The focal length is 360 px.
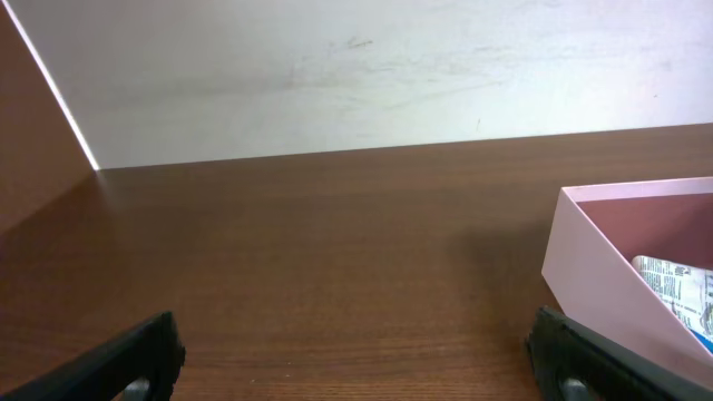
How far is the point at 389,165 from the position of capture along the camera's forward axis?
21.97 inches

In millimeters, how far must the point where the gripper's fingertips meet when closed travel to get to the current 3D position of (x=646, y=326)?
195

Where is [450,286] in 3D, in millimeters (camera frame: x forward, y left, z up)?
(332, -86, -79)

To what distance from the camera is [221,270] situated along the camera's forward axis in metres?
0.39

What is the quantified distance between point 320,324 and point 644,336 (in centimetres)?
22.4

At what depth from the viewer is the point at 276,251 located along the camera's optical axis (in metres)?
0.41

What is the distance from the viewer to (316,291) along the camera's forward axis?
346 millimetres

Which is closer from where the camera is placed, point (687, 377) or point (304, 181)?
point (687, 377)

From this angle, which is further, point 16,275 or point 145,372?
point 16,275

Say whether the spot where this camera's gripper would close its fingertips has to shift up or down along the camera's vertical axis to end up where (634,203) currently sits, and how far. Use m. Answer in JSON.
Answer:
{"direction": "up", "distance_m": 0.032}

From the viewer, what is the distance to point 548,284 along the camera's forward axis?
1.028 feet

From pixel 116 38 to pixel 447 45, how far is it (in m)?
0.50

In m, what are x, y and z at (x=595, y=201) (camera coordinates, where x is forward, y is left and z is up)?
(0.277, -0.184, 0.000)

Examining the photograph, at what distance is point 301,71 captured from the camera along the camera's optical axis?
554 mm

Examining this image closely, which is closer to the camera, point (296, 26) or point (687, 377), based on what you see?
point (687, 377)

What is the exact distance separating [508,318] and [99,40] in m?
0.67

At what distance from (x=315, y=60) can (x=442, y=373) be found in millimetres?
457

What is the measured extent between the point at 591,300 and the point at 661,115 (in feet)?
1.60

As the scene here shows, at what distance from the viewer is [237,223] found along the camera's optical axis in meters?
0.46

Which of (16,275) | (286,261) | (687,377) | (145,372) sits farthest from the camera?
(16,275)

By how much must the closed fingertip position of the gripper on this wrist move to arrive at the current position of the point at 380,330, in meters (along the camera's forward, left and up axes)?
(0.204, -0.020, -0.073)

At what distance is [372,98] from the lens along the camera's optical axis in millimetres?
572

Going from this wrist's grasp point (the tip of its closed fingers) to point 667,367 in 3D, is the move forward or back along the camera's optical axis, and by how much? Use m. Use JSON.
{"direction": "forward", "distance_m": 0.090}

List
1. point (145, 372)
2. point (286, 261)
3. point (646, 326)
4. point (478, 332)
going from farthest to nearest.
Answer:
point (286, 261) > point (478, 332) > point (646, 326) > point (145, 372)

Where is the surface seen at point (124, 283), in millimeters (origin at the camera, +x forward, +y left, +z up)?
(383, 249, -88)

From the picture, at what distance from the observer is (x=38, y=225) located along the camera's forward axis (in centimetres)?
51.1

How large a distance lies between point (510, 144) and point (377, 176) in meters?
0.23
